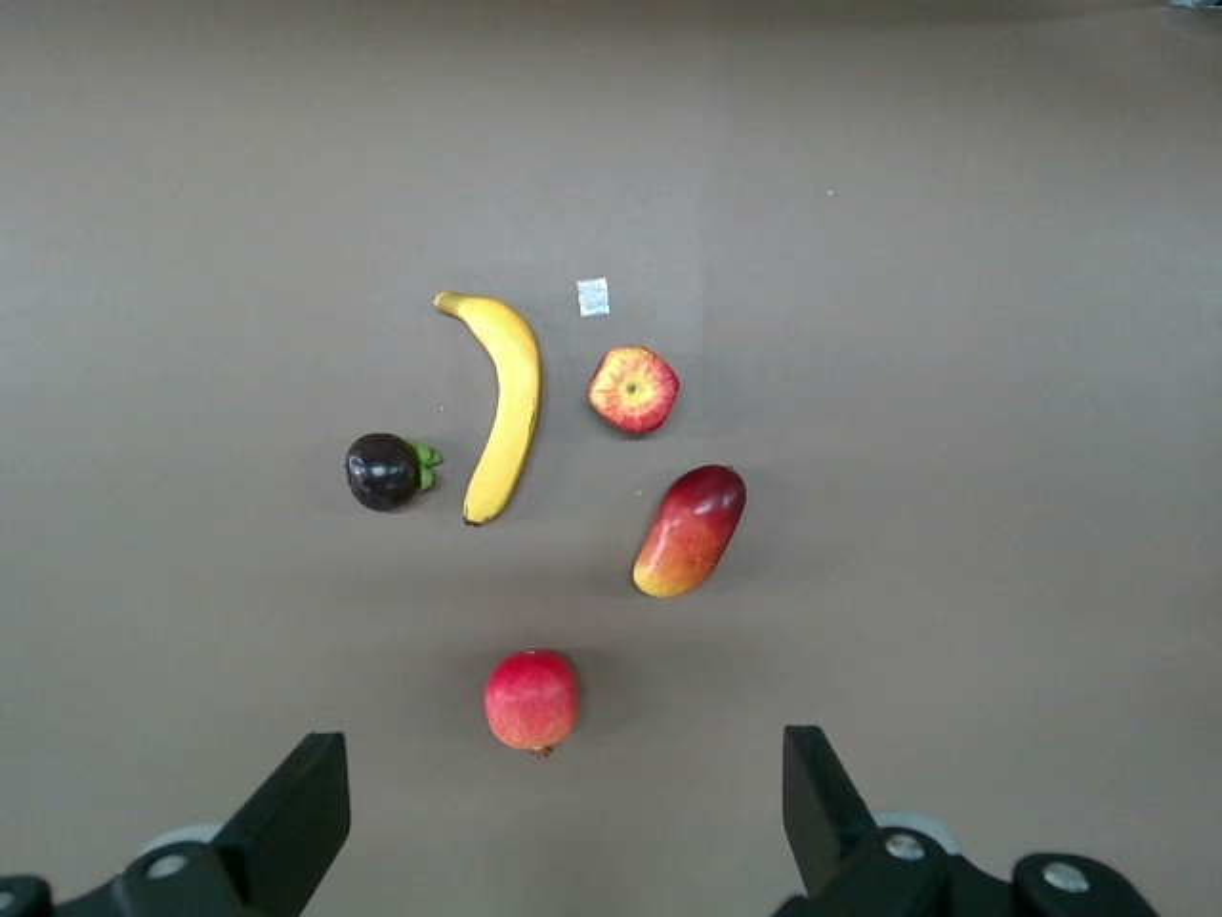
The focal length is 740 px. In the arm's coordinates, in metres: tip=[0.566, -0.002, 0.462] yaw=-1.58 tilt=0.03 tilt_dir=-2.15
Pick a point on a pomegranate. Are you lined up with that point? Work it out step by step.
Pomegranate: at (531, 686)
Spot straight below the gripper: (592, 483)
Offset right in the picture ~ -0.053 m
Offset up in the picture ~ -0.154 m
Picture right, in the arm's axes = (cos(yaw), sin(yaw)) = (cos(-1.58), sin(-1.58)) = (-0.009, -1.000)
Picture up, in the arm's axes = (-sin(yaw), cos(yaw)) = (1.000, -0.009)
Move = offset right * picture right + offset up * picture up = -0.053 * (-0.009, -1.000) + (-0.154) * (1.000, -0.009) = (-0.154, 0.054) m
Target = tip + move = (0.566, -0.002) + (-0.154, 0.054) = (0.412, 0.052) m
Length of the move = sqrt((-0.154)**2 + 0.054**2) = 0.163 m
Lined up (within 0.02 m)? 0.163 >= 0.02, so no
